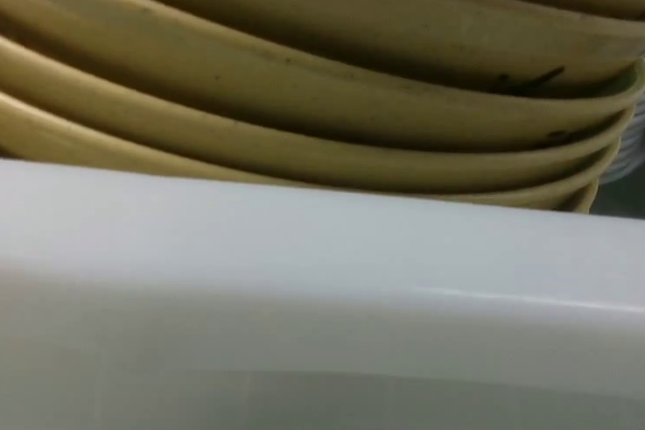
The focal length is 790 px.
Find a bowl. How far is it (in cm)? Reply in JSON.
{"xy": [199, 64], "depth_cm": 13.8}
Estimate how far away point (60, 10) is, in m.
0.137
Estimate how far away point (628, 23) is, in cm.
16.3
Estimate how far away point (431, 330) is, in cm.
11.7
